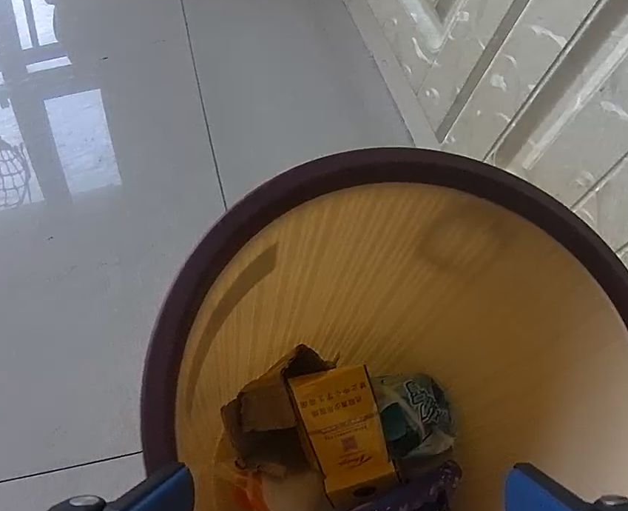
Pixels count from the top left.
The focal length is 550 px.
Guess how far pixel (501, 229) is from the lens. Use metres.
Somewhere near 0.278 meters.
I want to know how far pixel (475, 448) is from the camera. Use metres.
It's roughly 0.379 meters from the lens.
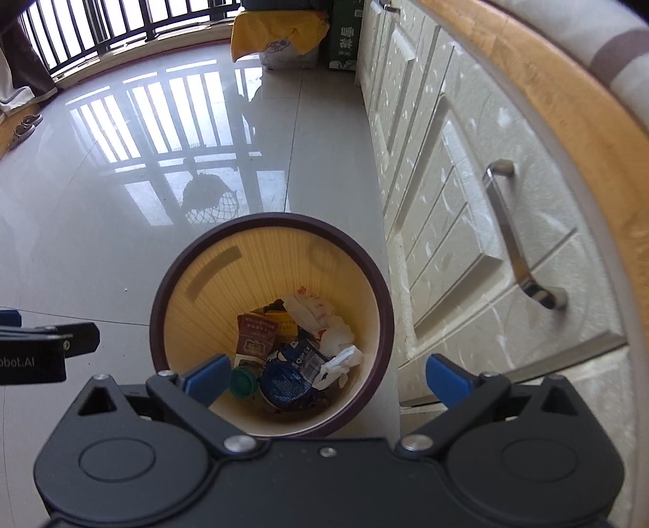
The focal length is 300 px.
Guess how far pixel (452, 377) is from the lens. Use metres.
Somewhere near 0.103 meters.
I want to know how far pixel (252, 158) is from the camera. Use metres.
It's roughly 0.738 meters from the lens.
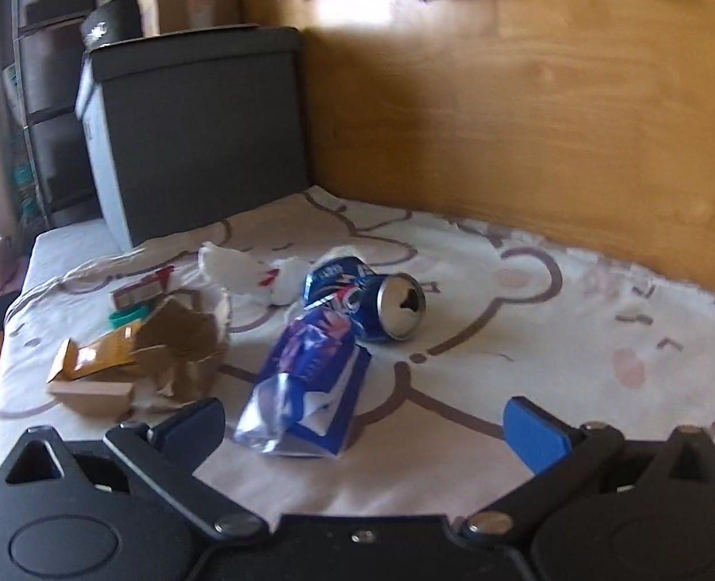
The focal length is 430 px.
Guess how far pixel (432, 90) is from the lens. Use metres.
Somewhere near 0.515 meters.
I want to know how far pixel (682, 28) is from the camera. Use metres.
It's roughly 0.250 meters from the lens.
